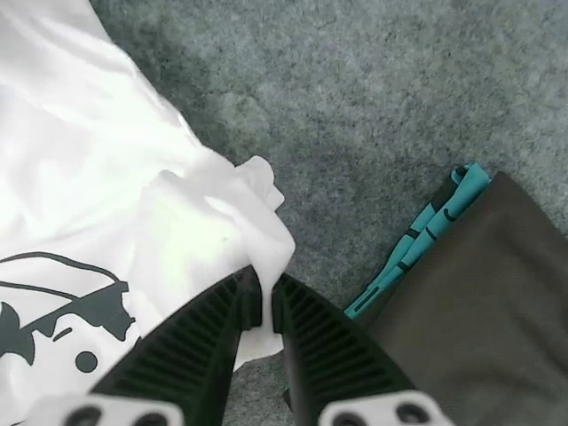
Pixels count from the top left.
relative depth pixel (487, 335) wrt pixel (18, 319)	0.050 metres
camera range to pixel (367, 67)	0.207 metres
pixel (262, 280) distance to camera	0.133 metres
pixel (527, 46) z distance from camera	0.223 metres
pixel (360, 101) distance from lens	0.210 metres
